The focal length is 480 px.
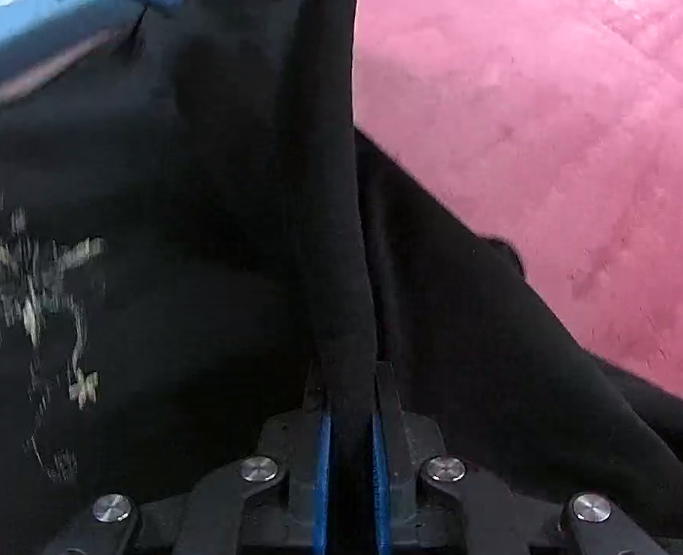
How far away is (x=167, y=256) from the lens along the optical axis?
0.167m

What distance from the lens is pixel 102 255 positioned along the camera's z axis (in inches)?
6.37

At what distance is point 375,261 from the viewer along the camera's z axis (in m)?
0.171

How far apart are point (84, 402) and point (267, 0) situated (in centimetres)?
25.8

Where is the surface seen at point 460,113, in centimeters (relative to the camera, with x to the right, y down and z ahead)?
(8.4, -11.6, 31.3)

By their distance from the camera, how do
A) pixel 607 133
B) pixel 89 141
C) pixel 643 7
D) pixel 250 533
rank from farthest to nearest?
pixel 643 7 > pixel 607 133 > pixel 89 141 > pixel 250 533

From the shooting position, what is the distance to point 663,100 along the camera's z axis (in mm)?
355

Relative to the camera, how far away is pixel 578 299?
24.1 cm

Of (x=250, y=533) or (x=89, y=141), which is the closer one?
(x=250, y=533)

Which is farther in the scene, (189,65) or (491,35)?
(491,35)

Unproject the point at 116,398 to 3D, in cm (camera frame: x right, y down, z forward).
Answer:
(-7.1, 3.9, 13.3)

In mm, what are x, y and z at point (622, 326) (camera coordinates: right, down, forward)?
(159, 30, 234)

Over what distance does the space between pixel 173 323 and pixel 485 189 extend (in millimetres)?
203

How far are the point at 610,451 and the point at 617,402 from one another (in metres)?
0.017

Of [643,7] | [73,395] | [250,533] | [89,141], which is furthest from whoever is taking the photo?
[643,7]

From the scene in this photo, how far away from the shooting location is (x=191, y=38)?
24.3 centimetres

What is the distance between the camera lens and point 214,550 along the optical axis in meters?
0.060

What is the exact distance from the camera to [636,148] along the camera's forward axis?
313mm

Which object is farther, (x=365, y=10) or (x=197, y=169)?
(x=365, y=10)

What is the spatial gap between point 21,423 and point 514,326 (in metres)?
0.167

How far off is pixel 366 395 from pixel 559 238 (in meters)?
0.204

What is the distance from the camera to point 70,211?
0.544 ft

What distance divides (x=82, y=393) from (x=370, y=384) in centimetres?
9.3
